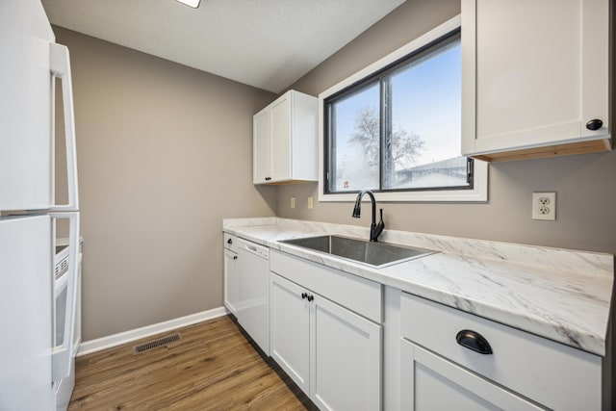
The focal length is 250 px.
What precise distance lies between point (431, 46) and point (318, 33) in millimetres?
860

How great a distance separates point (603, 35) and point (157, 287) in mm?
2971

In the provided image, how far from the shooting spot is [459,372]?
74 centimetres

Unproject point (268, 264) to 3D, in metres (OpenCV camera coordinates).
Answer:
(-0.28, 0.41, 1.72)

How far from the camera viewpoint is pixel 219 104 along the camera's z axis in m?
2.58

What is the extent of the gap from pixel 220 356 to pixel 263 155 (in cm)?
183

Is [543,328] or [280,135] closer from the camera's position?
[543,328]

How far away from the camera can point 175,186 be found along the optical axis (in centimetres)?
233

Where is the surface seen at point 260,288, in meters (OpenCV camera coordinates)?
(-0.35, 0.60, 1.82)

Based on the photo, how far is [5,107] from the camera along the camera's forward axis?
0.44 meters

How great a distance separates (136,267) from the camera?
7.07ft

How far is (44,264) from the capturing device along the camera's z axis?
1.97 ft

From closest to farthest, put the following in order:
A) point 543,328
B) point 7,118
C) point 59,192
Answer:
1. point 7,118
2. point 543,328
3. point 59,192

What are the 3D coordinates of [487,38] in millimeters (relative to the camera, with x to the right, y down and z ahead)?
(697, -647, 966)

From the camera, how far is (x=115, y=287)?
2.07m

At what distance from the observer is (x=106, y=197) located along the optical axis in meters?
2.03

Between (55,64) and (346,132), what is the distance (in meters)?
1.85

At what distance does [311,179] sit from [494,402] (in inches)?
73.7

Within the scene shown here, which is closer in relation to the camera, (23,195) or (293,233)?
(23,195)

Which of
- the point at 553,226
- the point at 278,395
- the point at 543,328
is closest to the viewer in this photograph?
the point at 543,328

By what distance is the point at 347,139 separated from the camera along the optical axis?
219 cm

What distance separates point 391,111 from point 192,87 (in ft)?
6.23

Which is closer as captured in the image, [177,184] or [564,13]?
[564,13]
